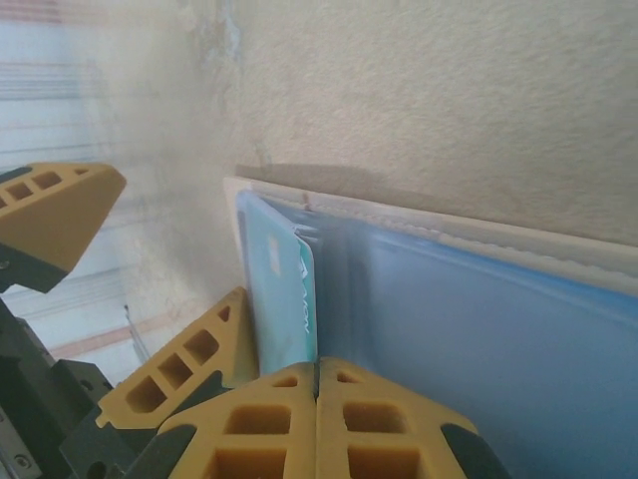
Q: distance from camera to the spot at (396, 245)? Use centimetres.
A: 9
Q: Between the spot at (327, 182) and the spot at (534, 393), how far is it? Use centimetres.
A: 7
Q: Of the spot at (189, 413) and the spot at (336, 96), which sits deeper in the scene?
A: spot at (336, 96)
Q: closer to camera: the spot at (534, 393) or the spot at (189, 47)?
A: spot at (534, 393)
Q: I'm checking: the spot at (478, 320) further than 4 cm from the camera?
A: Yep.
Q: Guess how far the spot at (327, 182) is from the lens. Use centimetres.
A: 11
Q: Tell me how far it is between the spot at (478, 320) and the spot at (189, 413). Use centimetres.
A: 6
